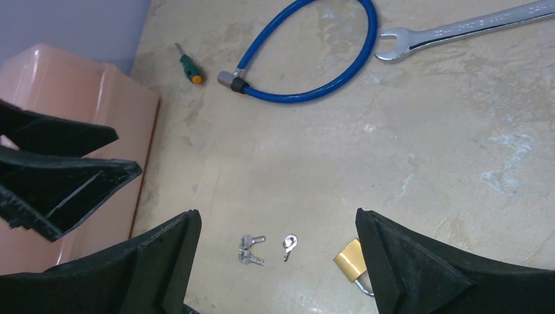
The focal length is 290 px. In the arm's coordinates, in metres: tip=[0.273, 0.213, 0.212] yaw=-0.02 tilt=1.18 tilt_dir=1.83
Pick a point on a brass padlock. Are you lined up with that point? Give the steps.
Brass padlock: pixel (349, 258)
Spot straight below the gripper: (384, 227)
Gap right in the picture ≈ -0.036 m
Gap up in the picture ≈ -0.033 m
Picture right, in the arm's axes = (cos(yaw), sin(yaw)) = (cos(-0.02), sin(-0.02)) = (1.000, -0.020)
Picture up, in the arm's axes = (-sin(yaw), cos(yaw)) = (0.020, 1.000)
Move = gap right × picture right + gap up × picture up = -0.036 × (1.000, -0.020) + (-0.033) × (0.020, 1.000) = (-0.037, -0.032) m
New position = tip + move = (0.273, 0.213) + (-0.037, -0.032) = (0.236, 0.181) m
Length of the move = √((-0.037)² + (-0.032)²) = 0.049 m
Lined up (within 0.02 m)? 0.049 ≥ 0.02, so no
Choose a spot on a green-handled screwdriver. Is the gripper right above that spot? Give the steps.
Green-handled screwdriver: pixel (191, 70)
Spot straight below the gripper: (384, 227)
Gap right in the picture ≈ -0.304 m
Gap up in the picture ≈ 0.287 m
Picture right, in the arm's axes = (cos(yaw), sin(yaw)) = (cos(-0.02), sin(-0.02)) = (1.000, -0.020)
Picture up, in the arm's axes = (-sin(yaw), cos(yaw)) = (0.020, 1.000)
Move = gap right × picture right + gap up × picture up = -0.304 × (1.000, -0.020) + 0.287 × (0.020, 1.000) = (-0.298, 0.293) m
New position = tip + move = (0.273, 0.213) + (-0.298, 0.293) = (-0.025, 0.506) m
Length of the move = √((-0.298)² + 0.293²) = 0.418 m
Lined up (within 0.02 m)? 0.418 ≥ 0.02, so no
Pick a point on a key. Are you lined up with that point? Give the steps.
Key: pixel (247, 258)
Spot straight below the gripper: (384, 227)
Gap right in the picture ≈ -0.188 m
Gap up in the picture ≈ -0.037 m
Picture right, in the arm's axes = (cos(yaw), sin(yaw)) = (cos(-0.02), sin(-0.02)) = (1.000, -0.020)
Picture up, in the arm's axes = (-sin(yaw), cos(yaw)) = (0.020, 1.000)
Move = gap right × picture right + gap up × picture up = -0.188 × (1.000, -0.020) + (-0.037) × (0.020, 1.000) = (-0.189, -0.033) m
New position = tip + move = (0.273, 0.213) + (-0.189, -0.033) = (0.084, 0.180) m
Length of the move = √((-0.189)² + (-0.033)²) = 0.192 m
Lined up (within 0.02 m)? 0.192 ≥ 0.02, so no
